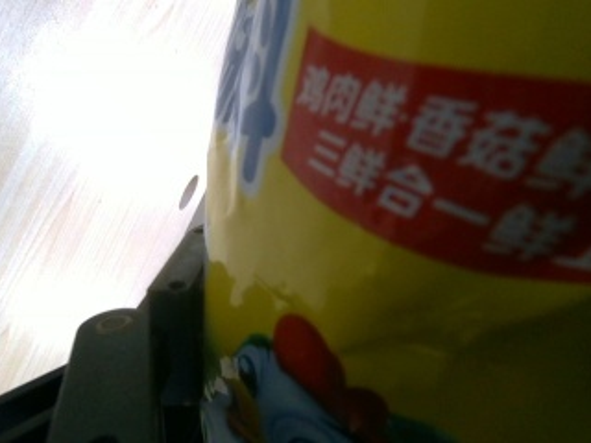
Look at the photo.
Operator: how far between the surface at (516, 76) and the surface at (82, 416)
(a) 36 mm (b) 75 mm
Robot: b
Operator: camera to the surface at (231, 390) distance pls
(a) 28 mm (b) 17 mm (c) 46 mm (d) 76 mm
Robot: d
Operator: What's the distance to the surface at (82, 416) from the camera position?
(a) 61 mm (b) 35 mm
Robot: a
